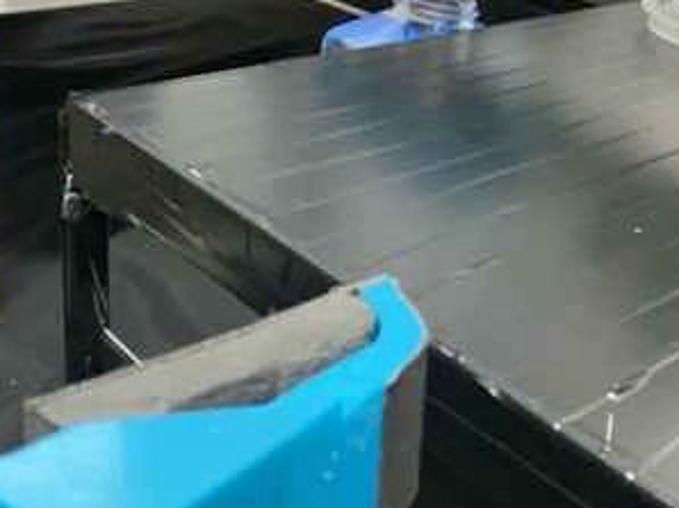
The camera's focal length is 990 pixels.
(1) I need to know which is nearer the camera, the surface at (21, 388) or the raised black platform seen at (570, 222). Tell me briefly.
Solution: It looks like the raised black platform seen at (570, 222) is nearer.
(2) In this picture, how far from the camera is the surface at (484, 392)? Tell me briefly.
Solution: 20.1 cm, roughly.
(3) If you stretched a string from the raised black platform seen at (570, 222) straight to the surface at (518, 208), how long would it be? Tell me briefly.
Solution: approx 1.4 cm
